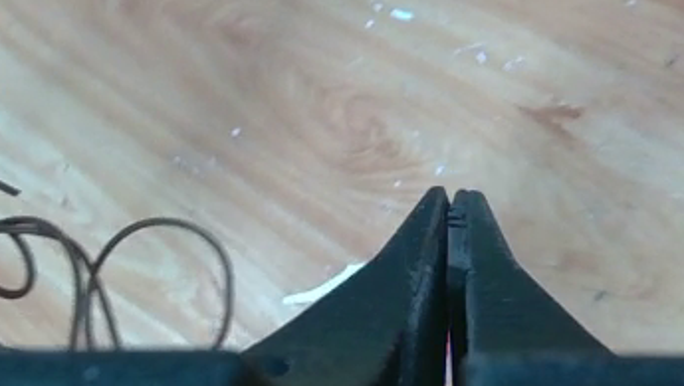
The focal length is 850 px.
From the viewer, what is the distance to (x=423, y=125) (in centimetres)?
31.6

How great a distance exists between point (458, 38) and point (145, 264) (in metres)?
0.15

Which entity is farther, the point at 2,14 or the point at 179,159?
the point at 2,14

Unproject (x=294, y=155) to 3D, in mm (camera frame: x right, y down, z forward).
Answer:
(-16, -15, 332)

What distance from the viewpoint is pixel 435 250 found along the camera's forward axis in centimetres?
11.4

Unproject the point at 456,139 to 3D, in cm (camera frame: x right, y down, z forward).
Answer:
(4.3, -2.0, 30.9)

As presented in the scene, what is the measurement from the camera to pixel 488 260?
109mm

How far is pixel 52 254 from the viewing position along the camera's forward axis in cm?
35.8

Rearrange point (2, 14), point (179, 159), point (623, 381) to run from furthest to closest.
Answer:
point (2, 14), point (179, 159), point (623, 381)

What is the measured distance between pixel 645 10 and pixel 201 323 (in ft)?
0.65

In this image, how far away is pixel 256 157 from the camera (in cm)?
33.7

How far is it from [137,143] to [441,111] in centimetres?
12.5

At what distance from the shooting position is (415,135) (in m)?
0.32

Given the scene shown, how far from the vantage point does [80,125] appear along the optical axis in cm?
37.0

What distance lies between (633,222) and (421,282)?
19.8cm

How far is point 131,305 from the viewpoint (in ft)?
1.11

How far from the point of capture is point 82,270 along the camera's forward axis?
1.146 ft

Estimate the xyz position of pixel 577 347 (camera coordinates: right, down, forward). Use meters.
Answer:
(0.023, 0.015, 0.081)

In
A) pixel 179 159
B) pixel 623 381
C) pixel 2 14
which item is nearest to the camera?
pixel 623 381

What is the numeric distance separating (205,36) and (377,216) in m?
0.11

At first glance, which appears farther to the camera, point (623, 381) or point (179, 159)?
point (179, 159)

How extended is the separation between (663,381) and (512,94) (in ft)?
0.92
